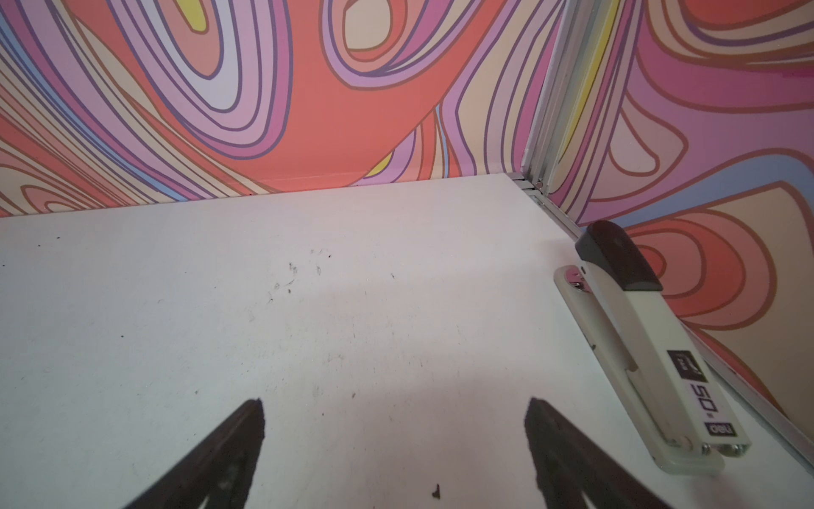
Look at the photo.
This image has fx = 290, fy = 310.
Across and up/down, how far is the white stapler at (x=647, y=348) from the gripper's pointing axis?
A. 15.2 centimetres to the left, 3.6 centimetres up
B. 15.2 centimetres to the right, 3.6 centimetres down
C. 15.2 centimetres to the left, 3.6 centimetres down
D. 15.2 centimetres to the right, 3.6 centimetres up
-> B.
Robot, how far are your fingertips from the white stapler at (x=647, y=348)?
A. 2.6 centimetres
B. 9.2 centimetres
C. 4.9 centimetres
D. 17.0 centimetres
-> D.
